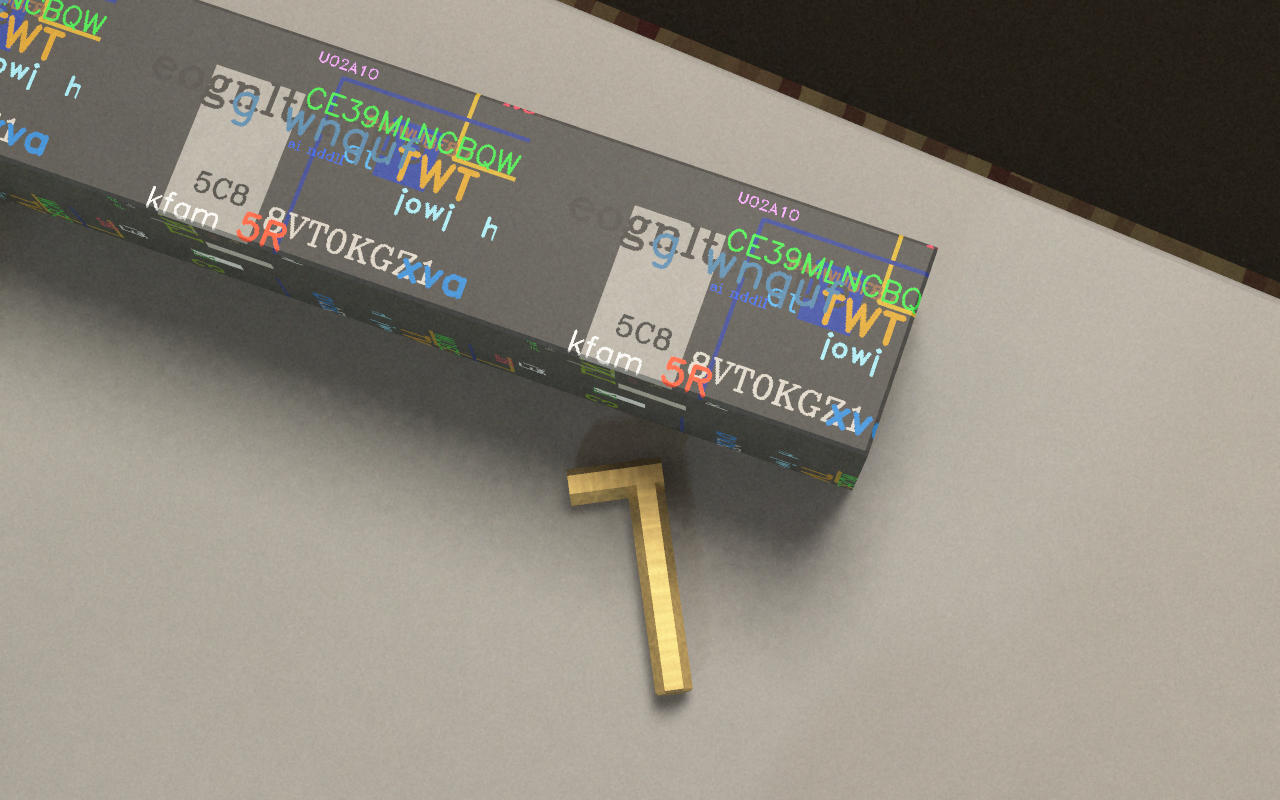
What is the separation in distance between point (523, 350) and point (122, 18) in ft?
0.335

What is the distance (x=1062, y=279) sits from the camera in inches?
19.81

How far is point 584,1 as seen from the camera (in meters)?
1.376

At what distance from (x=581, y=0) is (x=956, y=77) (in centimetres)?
23.9

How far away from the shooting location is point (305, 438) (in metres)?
0.498

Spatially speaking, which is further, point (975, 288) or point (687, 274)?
point (975, 288)

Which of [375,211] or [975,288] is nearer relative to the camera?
[375,211]

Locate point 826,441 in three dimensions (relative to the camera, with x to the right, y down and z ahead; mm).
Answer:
(35, 8, 457)

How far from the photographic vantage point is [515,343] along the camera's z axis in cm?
46.8

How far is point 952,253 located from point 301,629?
0.507 ft

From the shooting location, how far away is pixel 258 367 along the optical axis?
50.1 centimetres

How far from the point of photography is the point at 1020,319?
502mm

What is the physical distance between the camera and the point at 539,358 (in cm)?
47.4

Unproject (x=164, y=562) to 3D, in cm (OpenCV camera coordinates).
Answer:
(-9.7, 3.3, 49.3)

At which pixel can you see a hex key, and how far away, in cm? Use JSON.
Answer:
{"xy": [650, 559], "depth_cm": 48.6}

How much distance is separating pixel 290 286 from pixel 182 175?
0.117ft

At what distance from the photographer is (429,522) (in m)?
0.494

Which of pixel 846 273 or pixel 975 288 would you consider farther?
pixel 975 288
